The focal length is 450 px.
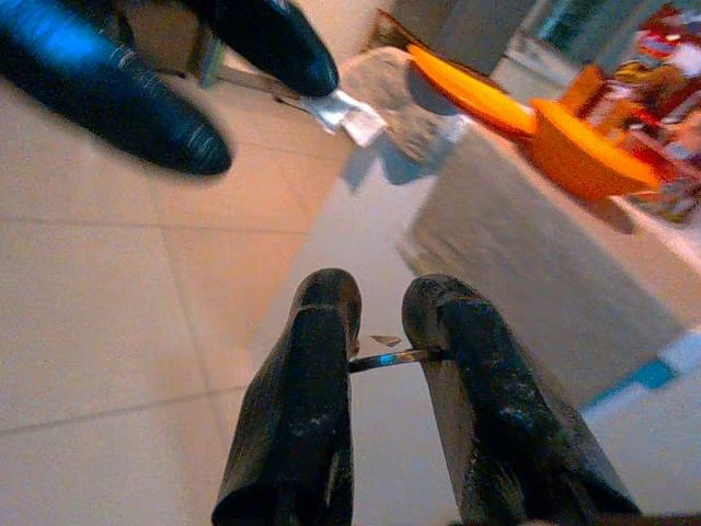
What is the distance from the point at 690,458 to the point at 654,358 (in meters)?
0.09

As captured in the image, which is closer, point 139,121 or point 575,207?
point 139,121

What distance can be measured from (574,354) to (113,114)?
48.9 cm

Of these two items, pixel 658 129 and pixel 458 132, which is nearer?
pixel 458 132

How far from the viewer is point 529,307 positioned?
50.8 cm

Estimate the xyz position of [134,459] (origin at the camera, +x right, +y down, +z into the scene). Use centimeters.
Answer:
(-41.4, 38.4, 84.1)

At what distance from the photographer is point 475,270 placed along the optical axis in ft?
1.87

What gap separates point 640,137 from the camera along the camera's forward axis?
0.68m

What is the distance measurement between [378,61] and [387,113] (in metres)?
0.08

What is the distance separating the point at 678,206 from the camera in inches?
28.01

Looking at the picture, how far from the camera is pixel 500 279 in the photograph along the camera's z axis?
540mm

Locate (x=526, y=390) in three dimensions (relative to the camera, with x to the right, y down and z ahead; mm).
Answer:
(24, 18, 61)

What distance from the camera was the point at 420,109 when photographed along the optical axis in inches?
24.86

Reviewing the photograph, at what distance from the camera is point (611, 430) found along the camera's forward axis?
441 millimetres

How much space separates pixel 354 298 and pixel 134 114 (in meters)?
0.07

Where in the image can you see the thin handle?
(390,356)

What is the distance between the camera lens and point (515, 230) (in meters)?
0.52

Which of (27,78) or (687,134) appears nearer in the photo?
(27,78)
